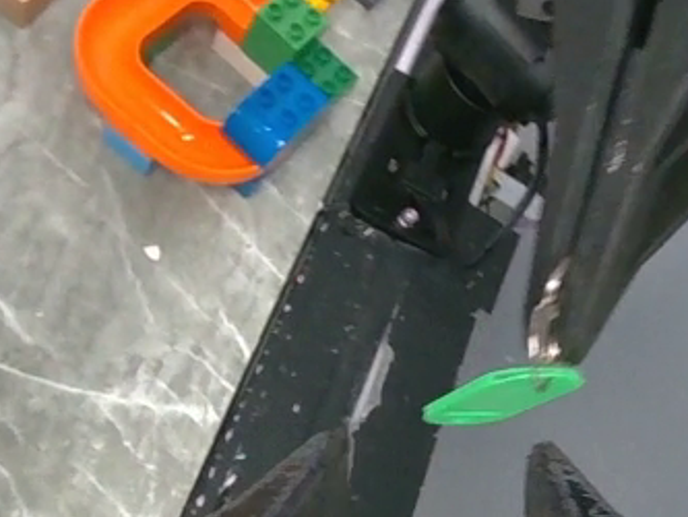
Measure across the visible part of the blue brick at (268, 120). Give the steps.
Real size ≈ 5.5 cm
Edges: (240, 149), (308, 80)
Apparent size = √((308 − 240)² + (149 − 80)²) = 97 px
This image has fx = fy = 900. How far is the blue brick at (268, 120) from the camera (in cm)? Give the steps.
Distance = focal length × real size ÷ apparent size = 900 × 5.5 ÷ 97 = 51.0 cm
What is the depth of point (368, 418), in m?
0.523
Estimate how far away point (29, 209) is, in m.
0.471
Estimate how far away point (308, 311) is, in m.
0.527
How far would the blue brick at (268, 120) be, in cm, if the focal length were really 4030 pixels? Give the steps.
Distance = focal length × real size ÷ apparent size = 4030 × 5.5 ÷ 97 = 228.5 cm
